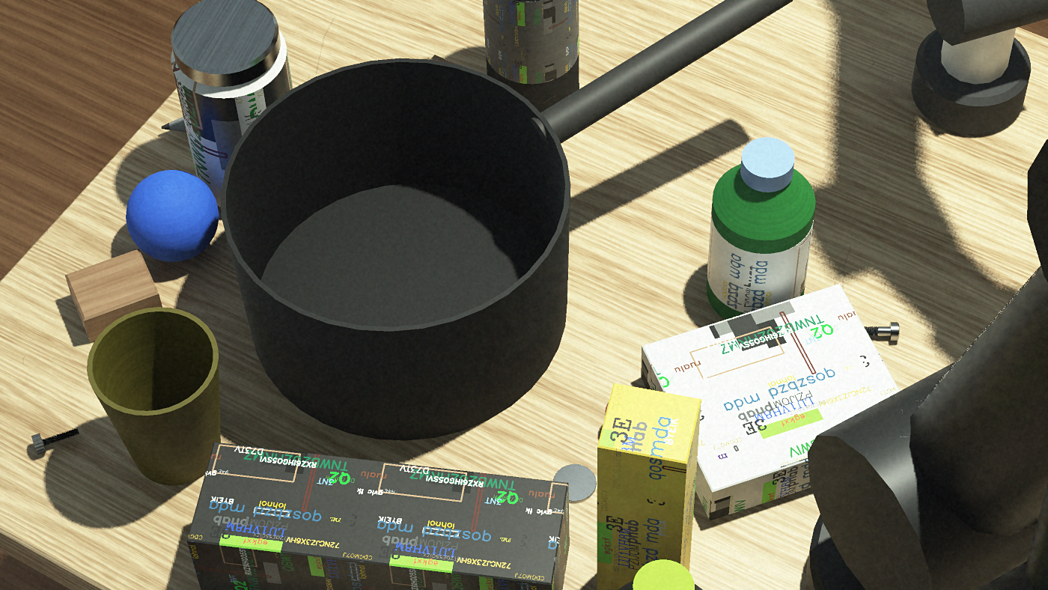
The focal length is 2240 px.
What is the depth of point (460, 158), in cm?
139.4
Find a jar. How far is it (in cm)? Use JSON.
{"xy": [225, 77], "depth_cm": 131.0}
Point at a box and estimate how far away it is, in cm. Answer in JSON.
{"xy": [373, 525], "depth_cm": 119.8}
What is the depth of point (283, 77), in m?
1.34
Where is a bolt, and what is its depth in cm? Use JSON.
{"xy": [885, 331], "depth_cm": 133.9}
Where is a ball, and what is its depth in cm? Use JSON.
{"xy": [172, 216], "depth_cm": 135.1}
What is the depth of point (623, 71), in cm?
131.1
